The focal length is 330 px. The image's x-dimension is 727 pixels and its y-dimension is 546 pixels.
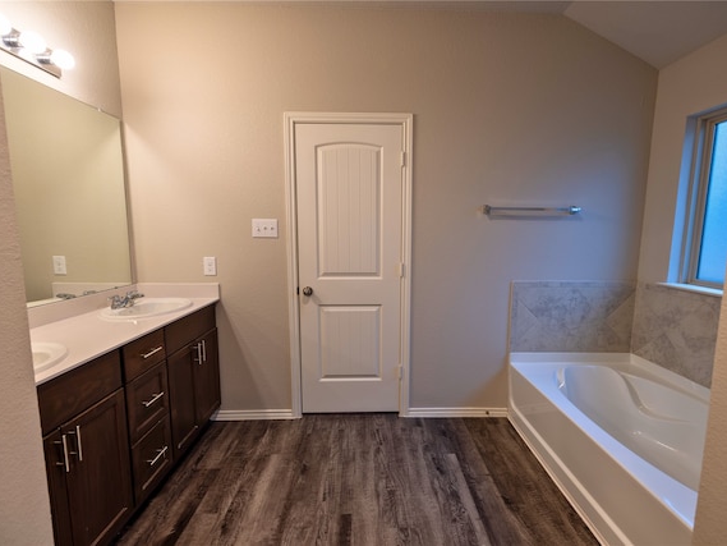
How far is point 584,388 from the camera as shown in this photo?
6.98 feet

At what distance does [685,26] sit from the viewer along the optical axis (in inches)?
67.9

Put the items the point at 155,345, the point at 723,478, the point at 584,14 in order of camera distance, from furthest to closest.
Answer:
the point at 584,14 → the point at 155,345 → the point at 723,478

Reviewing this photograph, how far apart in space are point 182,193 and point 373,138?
1.26m

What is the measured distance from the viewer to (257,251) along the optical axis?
7.21ft

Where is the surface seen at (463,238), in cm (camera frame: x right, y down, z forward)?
(66, -23, 218)

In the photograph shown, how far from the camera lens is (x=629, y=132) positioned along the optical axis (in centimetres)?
209

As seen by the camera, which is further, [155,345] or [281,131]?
[281,131]

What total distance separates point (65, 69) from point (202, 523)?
2.28 m

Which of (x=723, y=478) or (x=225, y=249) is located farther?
(x=225, y=249)

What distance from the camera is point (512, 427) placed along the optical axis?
2.20 meters

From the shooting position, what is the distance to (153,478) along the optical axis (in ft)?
5.29

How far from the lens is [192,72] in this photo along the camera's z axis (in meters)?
2.05

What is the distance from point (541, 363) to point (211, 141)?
261 cm

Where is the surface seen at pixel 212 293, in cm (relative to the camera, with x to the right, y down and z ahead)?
(-99, 13, 222)

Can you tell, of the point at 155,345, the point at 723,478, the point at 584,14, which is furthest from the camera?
the point at 584,14

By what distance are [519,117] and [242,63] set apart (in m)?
1.75

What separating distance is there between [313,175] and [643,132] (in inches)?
84.4

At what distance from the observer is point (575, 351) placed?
2.27m

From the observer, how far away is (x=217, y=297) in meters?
2.22

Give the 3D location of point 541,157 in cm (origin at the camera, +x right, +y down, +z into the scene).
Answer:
(114, -74, 211)

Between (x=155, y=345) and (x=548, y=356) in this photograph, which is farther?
(x=548, y=356)

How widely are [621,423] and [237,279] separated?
259cm
